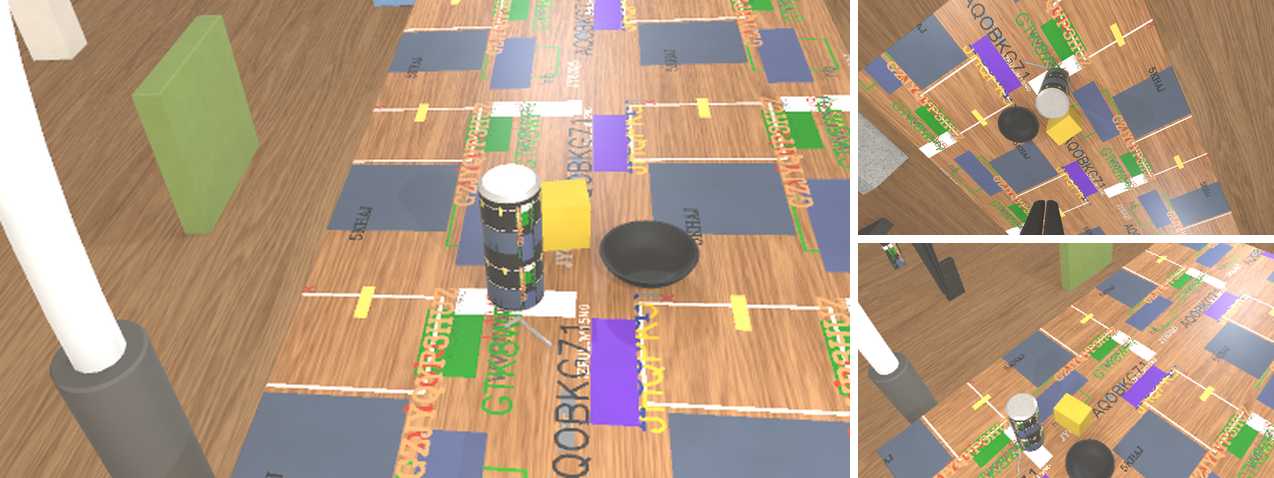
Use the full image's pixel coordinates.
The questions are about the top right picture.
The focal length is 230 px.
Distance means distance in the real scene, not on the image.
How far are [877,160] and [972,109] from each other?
1.413 metres

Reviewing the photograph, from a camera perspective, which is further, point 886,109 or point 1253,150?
point 1253,150

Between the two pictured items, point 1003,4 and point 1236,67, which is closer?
point 1003,4

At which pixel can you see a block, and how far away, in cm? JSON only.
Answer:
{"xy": [1064, 126], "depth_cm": 45.9}

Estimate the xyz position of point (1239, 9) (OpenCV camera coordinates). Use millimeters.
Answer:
(902, -565, 1183)

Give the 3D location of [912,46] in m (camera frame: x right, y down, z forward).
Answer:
(-0.304, -0.140, 0.449)

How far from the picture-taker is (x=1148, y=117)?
50.5 cm

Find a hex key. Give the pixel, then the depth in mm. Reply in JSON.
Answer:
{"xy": [1038, 65], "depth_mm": 456}

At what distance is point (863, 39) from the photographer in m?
1.297

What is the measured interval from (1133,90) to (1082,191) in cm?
29.8

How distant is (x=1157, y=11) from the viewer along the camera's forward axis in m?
1.197

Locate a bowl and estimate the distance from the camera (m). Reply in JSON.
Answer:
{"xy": [1018, 124], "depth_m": 0.516}

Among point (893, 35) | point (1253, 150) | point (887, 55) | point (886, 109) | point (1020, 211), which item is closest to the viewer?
point (887, 55)

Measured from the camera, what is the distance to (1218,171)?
1.650m

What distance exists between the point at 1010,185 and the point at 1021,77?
0.300 meters

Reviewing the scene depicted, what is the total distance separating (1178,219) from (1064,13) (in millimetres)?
620

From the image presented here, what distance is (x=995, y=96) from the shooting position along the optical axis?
49.2 cm

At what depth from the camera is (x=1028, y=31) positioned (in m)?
0.431

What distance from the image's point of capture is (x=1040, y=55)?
451 mm

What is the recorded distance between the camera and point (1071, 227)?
2.190ft

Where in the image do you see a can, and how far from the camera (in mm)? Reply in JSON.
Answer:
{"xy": [1054, 94], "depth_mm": 343}
